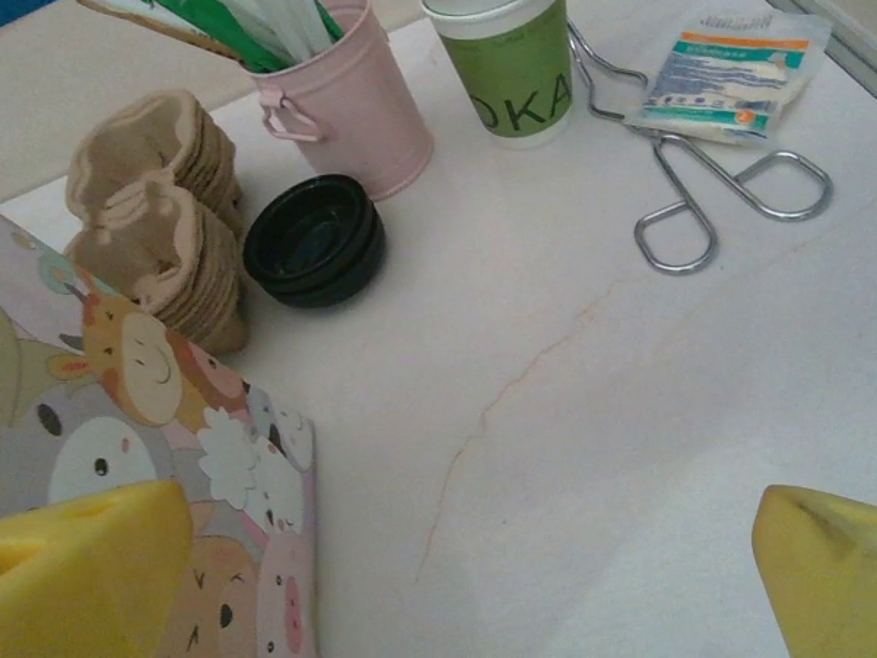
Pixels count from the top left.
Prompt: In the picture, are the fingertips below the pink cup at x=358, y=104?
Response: yes

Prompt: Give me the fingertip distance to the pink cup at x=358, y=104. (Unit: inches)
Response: 12.6

